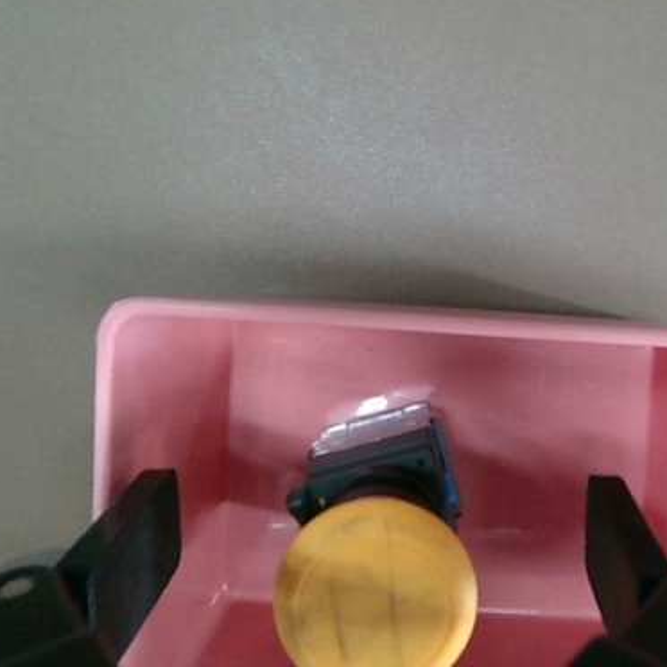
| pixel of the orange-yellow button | column 375, row 585 |
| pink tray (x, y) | column 447, row 330 |
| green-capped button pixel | no green-capped button in this image |
